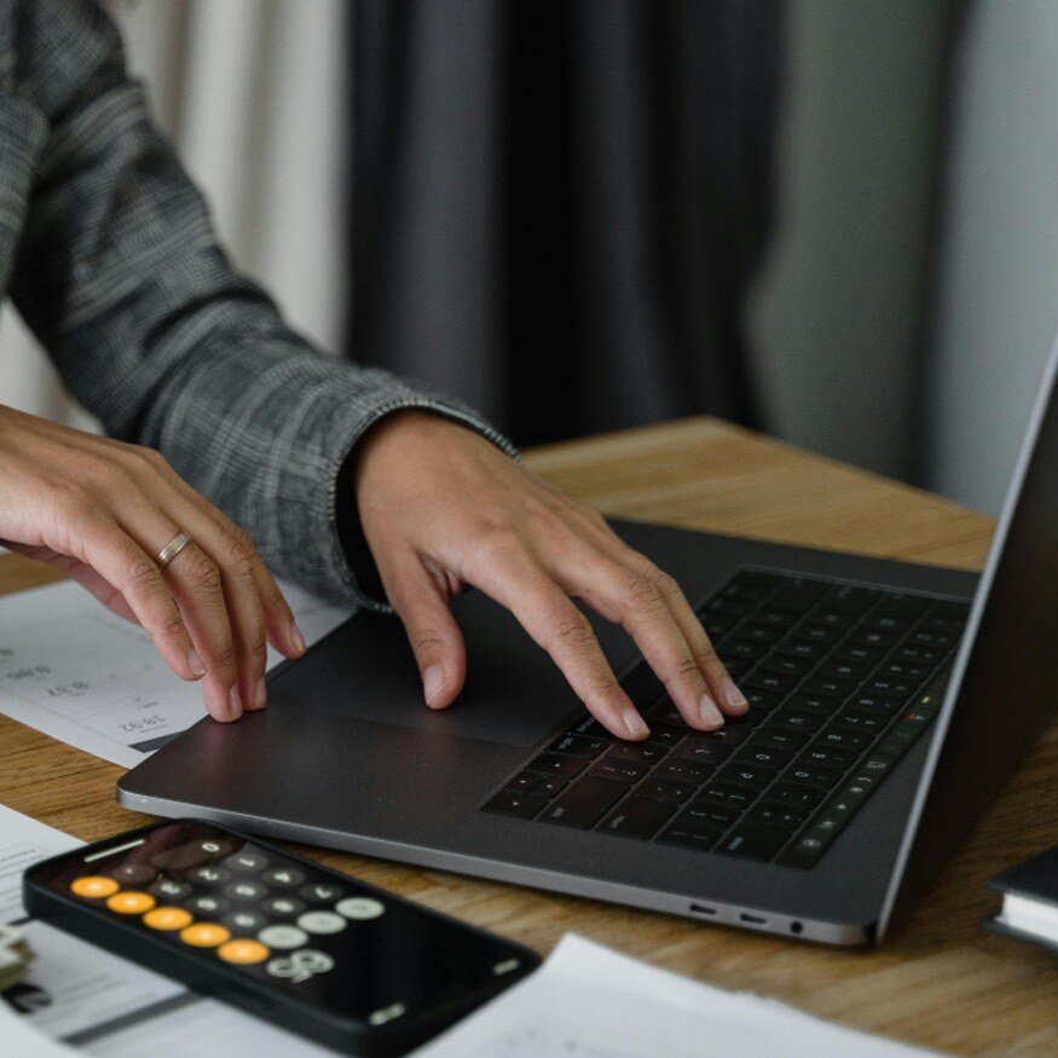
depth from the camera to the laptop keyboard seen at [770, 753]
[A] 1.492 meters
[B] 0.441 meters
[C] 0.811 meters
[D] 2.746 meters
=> C
